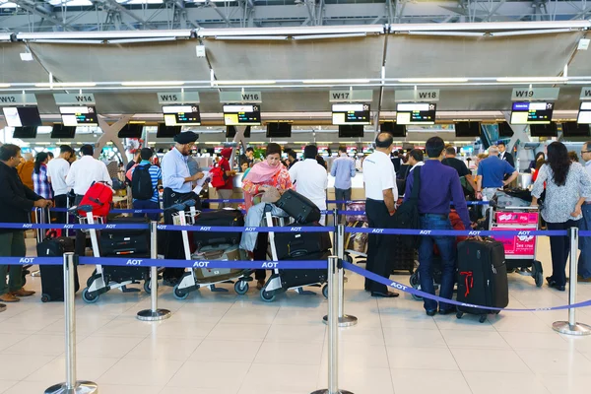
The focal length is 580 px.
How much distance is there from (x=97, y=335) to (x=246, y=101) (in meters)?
8.98

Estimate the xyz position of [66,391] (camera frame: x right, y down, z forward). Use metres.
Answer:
(-1.51, 1.29, 3.83)

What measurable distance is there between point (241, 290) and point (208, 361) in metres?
2.23

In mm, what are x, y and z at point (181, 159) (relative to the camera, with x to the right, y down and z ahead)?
(-1404, -468, 7152)

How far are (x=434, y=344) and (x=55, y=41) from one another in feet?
33.4

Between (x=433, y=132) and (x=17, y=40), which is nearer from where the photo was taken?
(x=17, y=40)

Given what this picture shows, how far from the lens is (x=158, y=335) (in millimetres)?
5184

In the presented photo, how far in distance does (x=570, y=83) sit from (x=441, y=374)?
939cm

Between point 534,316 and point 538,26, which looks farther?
point 538,26

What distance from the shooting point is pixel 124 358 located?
459 centimetres

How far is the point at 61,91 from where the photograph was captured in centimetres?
1401

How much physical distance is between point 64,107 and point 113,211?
661 centimetres

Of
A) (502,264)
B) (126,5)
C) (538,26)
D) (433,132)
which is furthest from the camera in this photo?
(433,132)

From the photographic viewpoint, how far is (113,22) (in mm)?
21031

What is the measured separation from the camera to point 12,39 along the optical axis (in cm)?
1170

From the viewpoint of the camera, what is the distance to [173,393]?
3869 millimetres

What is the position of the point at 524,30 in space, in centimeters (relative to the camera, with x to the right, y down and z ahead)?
(425, -310, 1077)

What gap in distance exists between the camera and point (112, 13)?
20.7m

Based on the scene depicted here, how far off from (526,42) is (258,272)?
743cm

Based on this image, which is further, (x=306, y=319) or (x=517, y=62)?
(x=517, y=62)

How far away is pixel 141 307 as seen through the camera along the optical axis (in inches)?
245

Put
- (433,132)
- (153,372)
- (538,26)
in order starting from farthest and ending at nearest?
(433,132), (538,26), (153,372)

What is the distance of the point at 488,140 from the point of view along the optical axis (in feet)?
74.6
